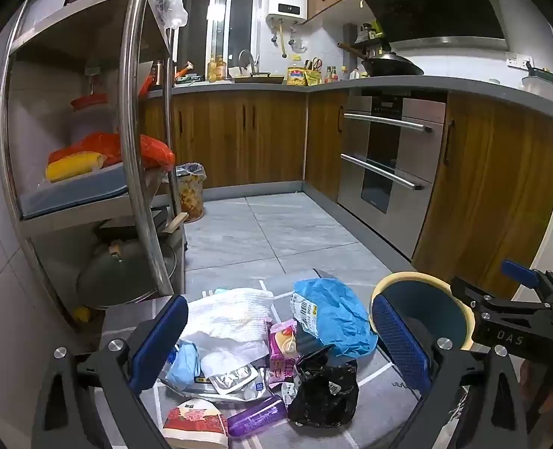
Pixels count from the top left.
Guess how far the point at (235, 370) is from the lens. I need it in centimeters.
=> 28.6 cm.
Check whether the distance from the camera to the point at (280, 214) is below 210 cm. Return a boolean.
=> True
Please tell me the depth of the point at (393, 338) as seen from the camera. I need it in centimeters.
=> 8.3 cm.
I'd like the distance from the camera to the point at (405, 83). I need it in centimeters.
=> 61.0 cm.
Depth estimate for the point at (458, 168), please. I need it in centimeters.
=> 52.2 cm.
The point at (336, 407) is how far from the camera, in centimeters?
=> 21.1 cm.
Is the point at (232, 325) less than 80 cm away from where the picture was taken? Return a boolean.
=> True
